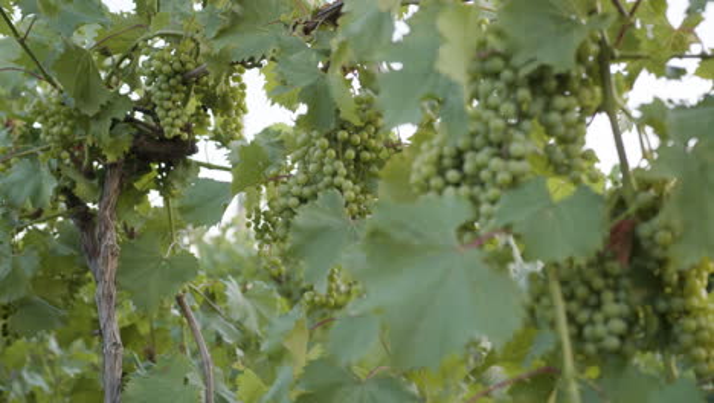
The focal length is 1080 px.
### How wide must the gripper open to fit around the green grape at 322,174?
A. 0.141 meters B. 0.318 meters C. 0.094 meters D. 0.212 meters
C

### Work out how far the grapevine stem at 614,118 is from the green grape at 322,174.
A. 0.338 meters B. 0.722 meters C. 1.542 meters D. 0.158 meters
A

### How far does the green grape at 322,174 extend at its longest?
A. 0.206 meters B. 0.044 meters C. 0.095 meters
A

